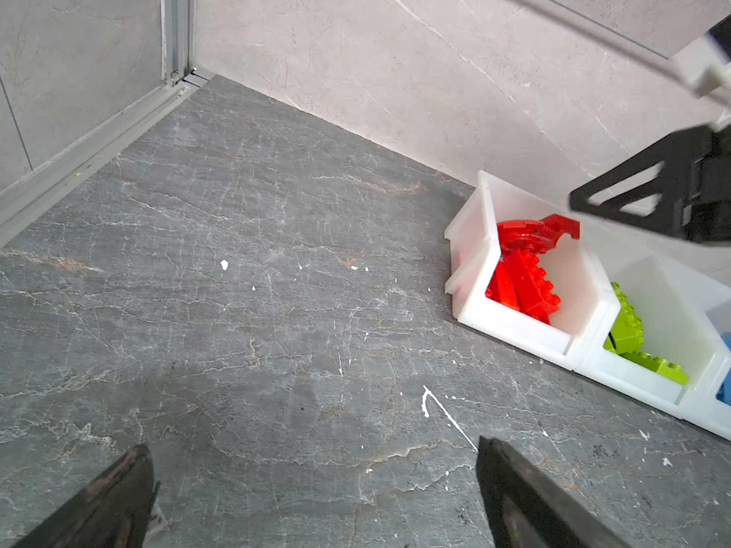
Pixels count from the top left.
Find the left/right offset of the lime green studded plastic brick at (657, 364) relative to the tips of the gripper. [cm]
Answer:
Right 32.9 cm
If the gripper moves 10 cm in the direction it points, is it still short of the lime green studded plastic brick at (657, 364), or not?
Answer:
Yes
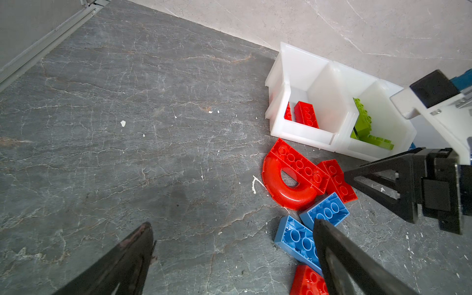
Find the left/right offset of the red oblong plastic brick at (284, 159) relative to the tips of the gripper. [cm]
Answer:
Right 7.8 cm
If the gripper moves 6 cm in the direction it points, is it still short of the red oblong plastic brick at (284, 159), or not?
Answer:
Yes
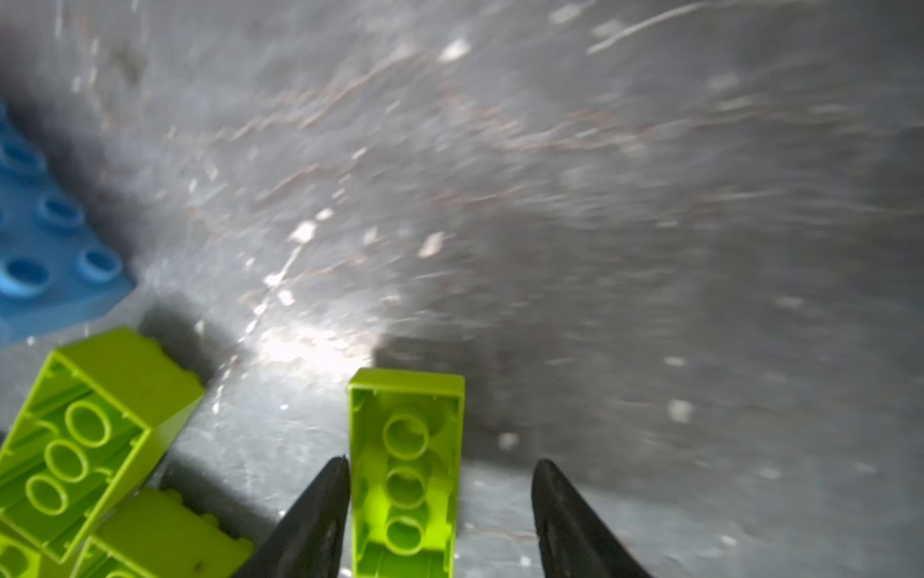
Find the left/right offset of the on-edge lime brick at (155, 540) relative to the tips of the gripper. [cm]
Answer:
Left 9.2 cm
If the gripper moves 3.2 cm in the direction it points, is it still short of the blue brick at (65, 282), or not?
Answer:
No
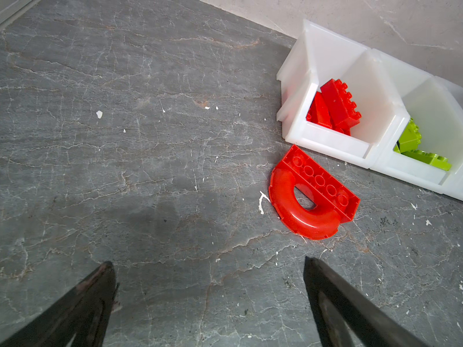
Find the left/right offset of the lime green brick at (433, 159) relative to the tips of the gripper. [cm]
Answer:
Right 29.5 cm
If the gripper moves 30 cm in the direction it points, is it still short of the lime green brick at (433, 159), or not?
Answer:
No
